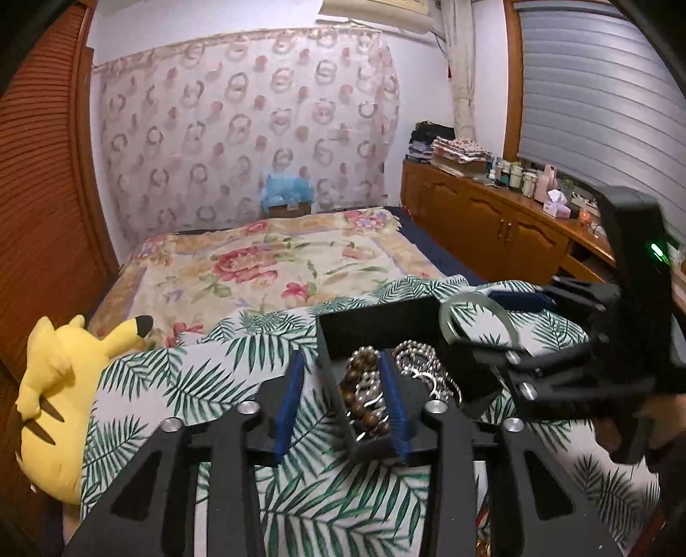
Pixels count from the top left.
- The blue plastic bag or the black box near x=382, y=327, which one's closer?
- The black box.
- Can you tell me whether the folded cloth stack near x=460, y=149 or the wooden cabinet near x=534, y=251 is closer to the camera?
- The wooden cabinet.
